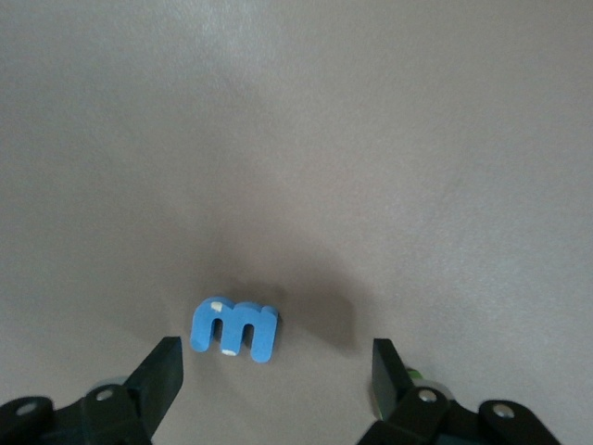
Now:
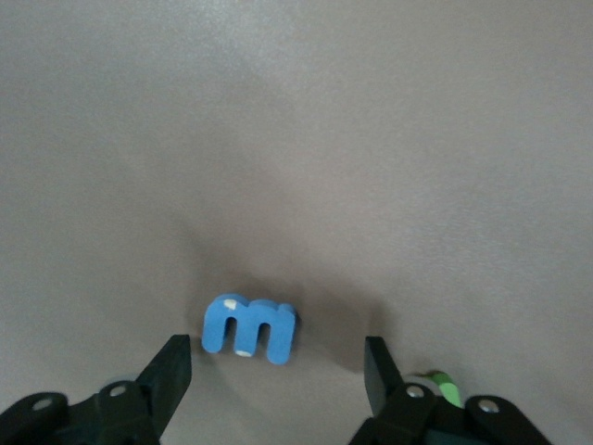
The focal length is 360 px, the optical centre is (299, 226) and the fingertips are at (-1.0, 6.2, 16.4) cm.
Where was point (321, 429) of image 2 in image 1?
[301, 424]
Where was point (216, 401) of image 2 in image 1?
[206, 398]
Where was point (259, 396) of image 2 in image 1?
[246, 392]
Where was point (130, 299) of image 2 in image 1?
[123, 303]
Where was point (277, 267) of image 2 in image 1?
[264, 270]
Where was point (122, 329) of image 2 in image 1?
[116, 331]
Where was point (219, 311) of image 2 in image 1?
[206, 313]
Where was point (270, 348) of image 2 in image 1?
[253, 347]
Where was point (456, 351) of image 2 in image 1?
[443, 350]
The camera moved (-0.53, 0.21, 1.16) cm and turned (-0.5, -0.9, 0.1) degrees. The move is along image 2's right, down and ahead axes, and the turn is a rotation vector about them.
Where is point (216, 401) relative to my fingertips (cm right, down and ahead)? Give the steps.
In image 1: (206, 398)
Lens distortion: small
Without the rotation = (206, 398) rotated by (0.5, 0.9, -0.1) degrees = (213, 394)
Disparity in y = 394 - 401 = -7 px, too small to triangulate
Depth ≈ 15.8 cm
Right of the camera = (x - centre x) * depth / focal length = (216 - 299) * 15.8 / 360 = -3.6 cm
Down from the camera = (y - centre y) * depth / focal length = (401 - 226) * 15.8 / 360 = 7.7 cm
From the fingertips = (right, down, depth) - fingertips = (-3.6, 7.7, 15.8) - (-1.0, 6.2, 16.4) = (-2.6, 1.5, -0.6) cm
Between the fingers? maybe
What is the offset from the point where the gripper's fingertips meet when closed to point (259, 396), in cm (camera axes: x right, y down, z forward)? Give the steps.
In image 1: (246, 392)
Lens distortion: small
Without the rotation = (246, 392) rotated by (0.5, 0.9, -0.1) degrees = (252, 388)
Disparity in y = 388 - 396 = -8 px, too small to triangulate
Depth ≈ 15.7 cm
Right of the camera = (x - centre x) * depth / focal length = (259 - 299) * 15.7 / 360 = -1.7 cm
Down from the camera = (y - centre y) * depth / focal length = (396 - 226) * 15.7 / 360 = 7.4 cm
From the fingertips = (right, down, depth) - fingertips = (-1.7, 7.4, 15.7) - (-1.0, 6.2, 16.4) = (-0.7, 1.2, -0.7) cm
Between the fingers? maybe
